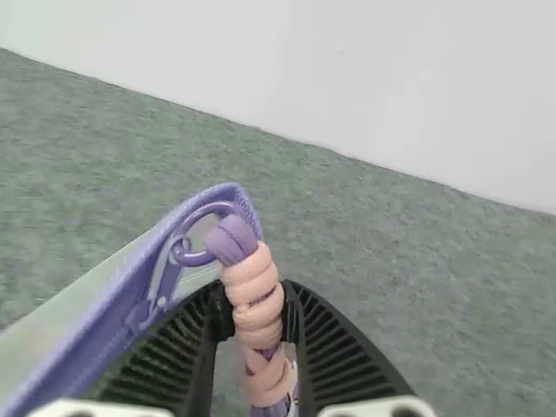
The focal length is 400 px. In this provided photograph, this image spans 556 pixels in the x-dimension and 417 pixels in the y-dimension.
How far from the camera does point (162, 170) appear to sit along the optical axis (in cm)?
43.0

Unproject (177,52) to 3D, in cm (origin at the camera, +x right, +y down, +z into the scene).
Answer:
(-12.2, -19.0, 49.4)

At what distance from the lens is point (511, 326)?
0.409 meters

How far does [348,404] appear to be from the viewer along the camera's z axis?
0.250 feet

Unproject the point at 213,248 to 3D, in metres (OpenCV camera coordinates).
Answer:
(-0.016, 0.010, 0.100)

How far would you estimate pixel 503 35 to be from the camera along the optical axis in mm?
451

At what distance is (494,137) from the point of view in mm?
535

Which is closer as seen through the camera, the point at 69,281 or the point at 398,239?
the point at 69,281

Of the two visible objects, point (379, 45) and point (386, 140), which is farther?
point (386, 140)

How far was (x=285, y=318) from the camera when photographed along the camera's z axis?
10.9 centimetres

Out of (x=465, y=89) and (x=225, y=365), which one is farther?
(x=465, y=89)

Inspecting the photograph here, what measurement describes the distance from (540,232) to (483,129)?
0.576 ft

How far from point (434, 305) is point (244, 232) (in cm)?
35.2

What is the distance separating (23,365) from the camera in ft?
0.817

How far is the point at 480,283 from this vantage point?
17.46 inches

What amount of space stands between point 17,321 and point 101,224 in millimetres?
105

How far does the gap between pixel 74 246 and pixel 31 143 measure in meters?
0.143

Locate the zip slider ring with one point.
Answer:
[192, 250]
